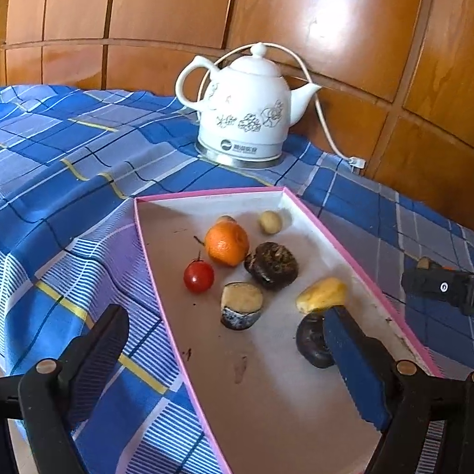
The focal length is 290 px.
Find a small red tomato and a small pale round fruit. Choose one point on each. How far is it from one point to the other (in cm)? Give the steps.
Small red tomato: pixel (197, 274), depth ~ 22.9 cm
Small pale round fruit: pixel (270, 221), depth ~ 31.5 cm
Gap in the image plane ~ 8.4 cm
Depth gap = 31.5 - 22.9 = 8.6 cm
Distance = sqrt(gap in the image plane**2 + depth gap**2) = sqrt(8.4**2 + 8.6**2) = 12.0 cm
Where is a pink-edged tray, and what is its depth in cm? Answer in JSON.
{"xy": [286, 430], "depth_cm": 15.6}
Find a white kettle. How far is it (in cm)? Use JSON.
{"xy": [249, 108], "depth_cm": 39.2}
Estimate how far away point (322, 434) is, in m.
0.155
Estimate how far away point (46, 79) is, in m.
0.814
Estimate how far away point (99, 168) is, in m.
0.370
